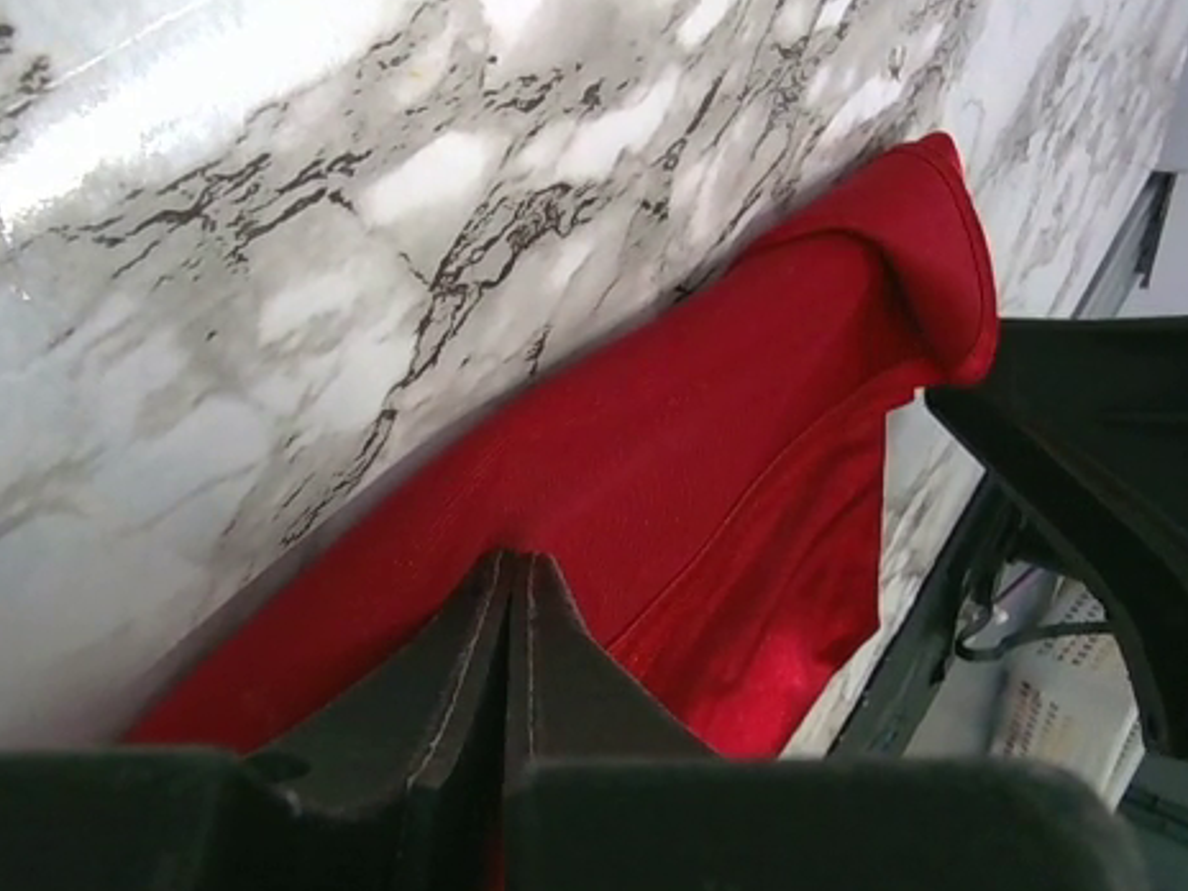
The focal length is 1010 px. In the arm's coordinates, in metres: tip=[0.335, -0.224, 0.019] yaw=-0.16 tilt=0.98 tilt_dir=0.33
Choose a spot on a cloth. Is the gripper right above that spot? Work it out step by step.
Cloth: at (695, 467)
Going straight down, the gripper lands at: (482, 562)
Gap right in the image ≈ 0.048 m
Gap up in the image ≈ -0.001 m
Image right, in the arm's axes = (cos(yaw), sin(yaw)) = (cos(-0.16), sin(-0.16)) = (0.987, -0.159)
Image up, in the arm's axes = (-sin(yaw), cos(yaw)) = (0.159, 0.987)
Move = gap right * image right + gap up * image up = 0.048 * (0.987, -0.159) + (-0.001) * (0.159, 0.987) = (0.047, -0.009) m
Goal = tip + move = (0.335, -0.224) + (0.047, -0.009) = (0.382, -0.233) m
Length of the move = sqrt(0.047^2 + (-0.009)^2) = 0.048 m
Lined up (within 0.02 m)? 0.048 >= 0.02, so no
